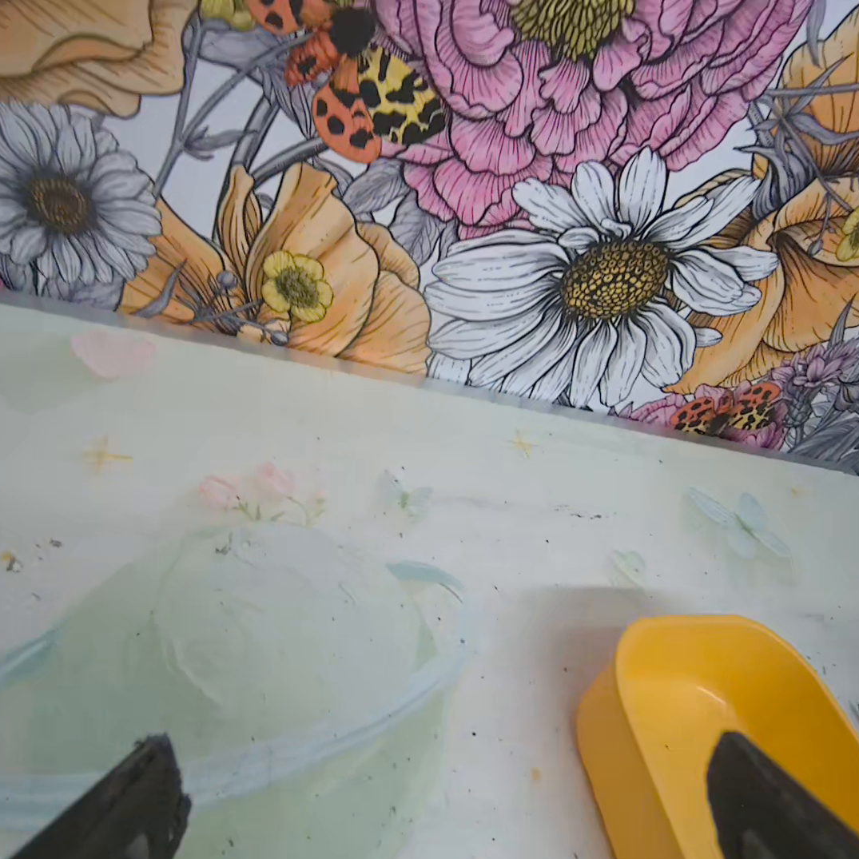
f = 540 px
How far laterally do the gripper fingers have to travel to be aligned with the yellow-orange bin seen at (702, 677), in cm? 18 centimetres to the right
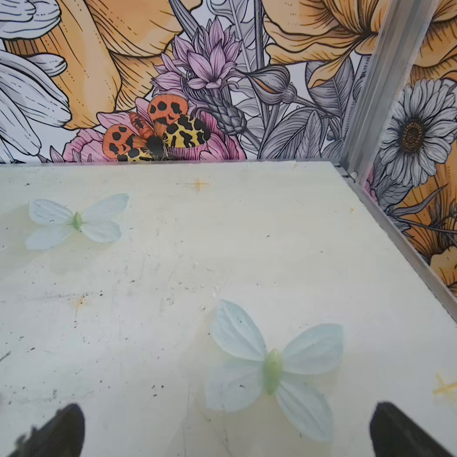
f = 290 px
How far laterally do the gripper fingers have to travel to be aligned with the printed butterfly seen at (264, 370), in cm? 3 centimetres to the right
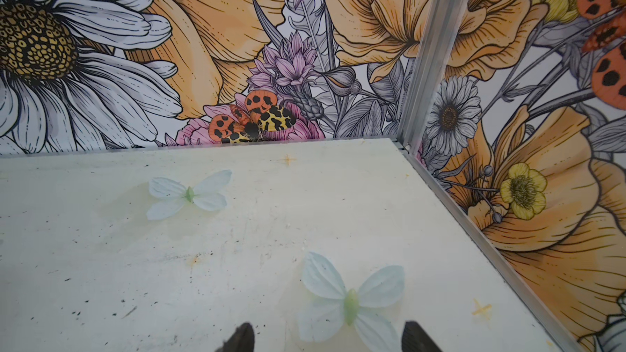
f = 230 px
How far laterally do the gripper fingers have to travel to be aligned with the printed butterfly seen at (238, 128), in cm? 16 centimetres to the left
